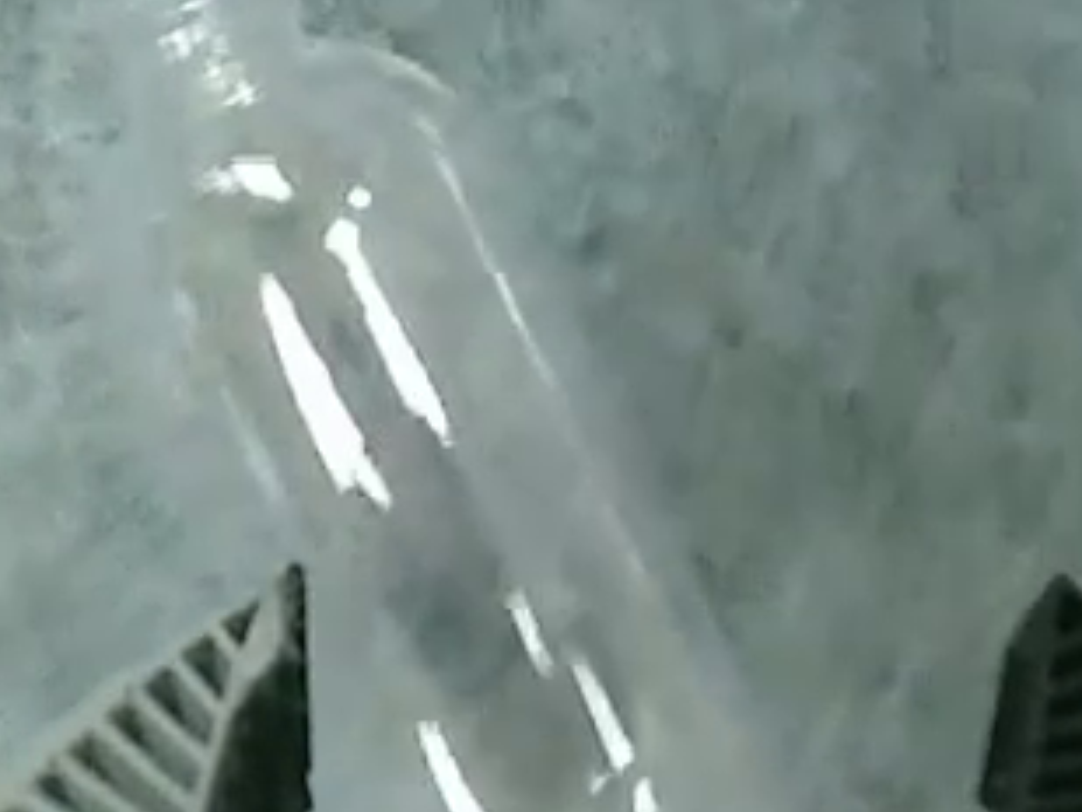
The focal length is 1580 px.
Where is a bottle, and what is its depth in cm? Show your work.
Location: (407, 404)
Edges: (310, 539), (586, 402)
Size in the image = √((586 - 310)² + (539 - 402)²) = 308 px
True size ≈ 3.3 cm
Distance from the camera = focal length · true size / size in the image = 1580 · 3.3 / 308 = 16.9 cm
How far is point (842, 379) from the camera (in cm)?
17.3
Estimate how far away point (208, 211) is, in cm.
16.5
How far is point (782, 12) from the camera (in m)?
0.17
